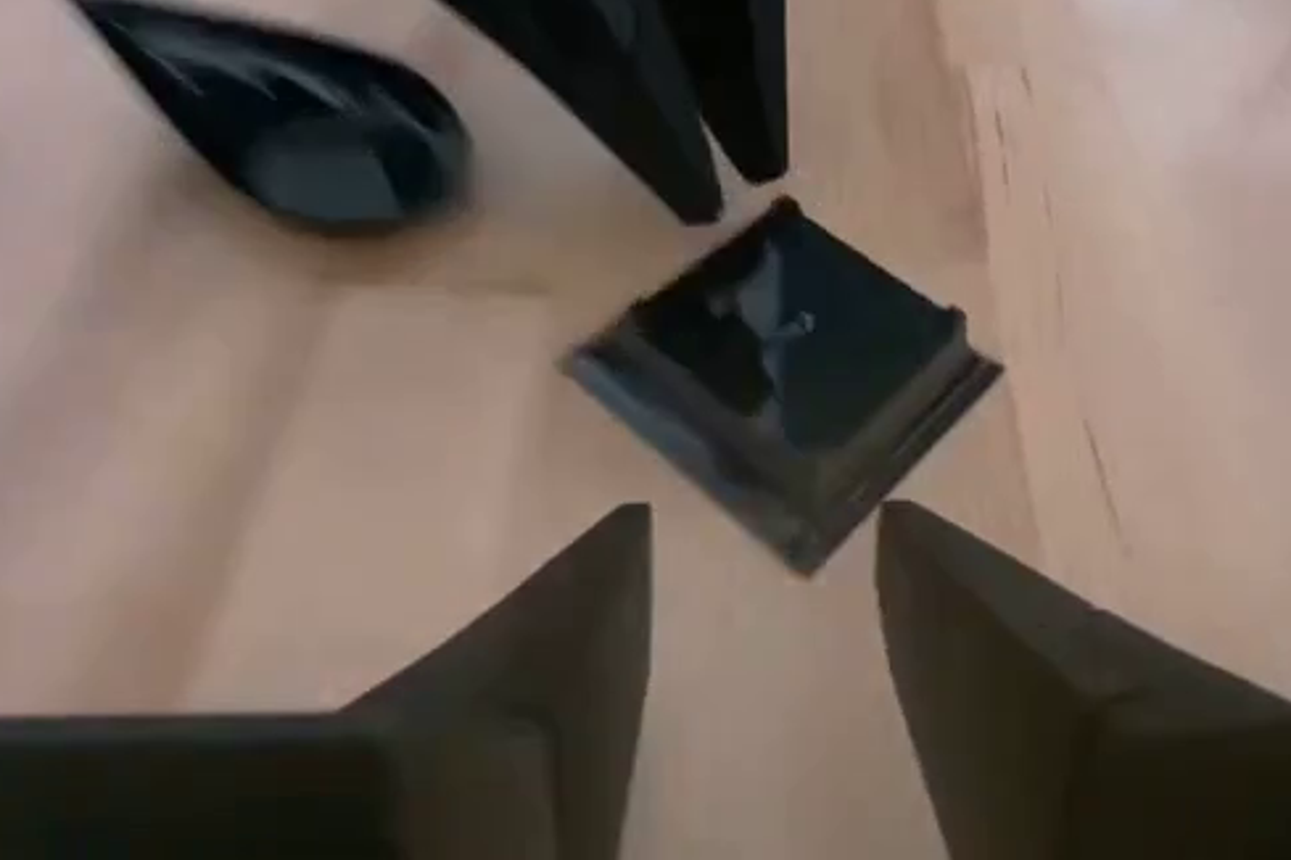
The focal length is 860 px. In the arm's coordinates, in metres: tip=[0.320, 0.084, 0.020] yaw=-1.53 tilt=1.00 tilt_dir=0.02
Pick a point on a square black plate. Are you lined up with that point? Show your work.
Square black plate: pixel (785, 373)
Spot straight below the gripper: (754, 638)
Offset right in the picture ≈ 0.007 m
Offset up in the picture ≈ 0.048 m
Picture right, in the arm's axes = (cos(yaw), sin(yaw)) = (cos(-1.53), sin(-1.53)) = (0.041, -0.999)
Picture up, in the arm's axes = (-sin(yaw), cos(yaw)) = (0.999, 0.041)
Move = offset right × picture right + offset up × picture up = 0.007 × (0.041, -0.999) + 0.048 × (0.999, 0.041) = (0.048, -0.005) m
Target = tip + move = (0.320, 0.084) + (0.048, -0.005) = (0.368, 0.079) m
Length of the move = √(0.048² + (-0.005)²) = 0.048 m
Lined up (within 0.02 m)? 0.048 ≥ 0.02, so no
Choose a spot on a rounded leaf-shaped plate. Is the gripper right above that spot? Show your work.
Rounded leaf-shaped plate: pixel (289, 114)
Spot straight below the gripper: (754, 638)
Offset right in the picture ≈ -0.093 m
Offset up in the picture ≈ 0.100 m
Picture right, in the arm's axes = (cos(yaw), sin(yaw)) = (cos(-1.53), sin(-1.53)) = (0.041, -0.999)
Picture up, in the arm's axes = (-sin(yaw), cos(yaw)) = (0.999, 0.041)
Move = offset right × picture right + offset up × picture up = -0.093 × (0.041, -0.999) + 0.100 × (0.999, 0.041) = (0.096, 0.097) m
Target = tip + move = (0.320, 0.084) + (0.096, 0.097) = (0.416, 0.181) m
Length of the move = √(0.096² + 0.097²) = 0.136 m
Lined up (within 0.02 m)? 0.136 ≥ 0.02, so no
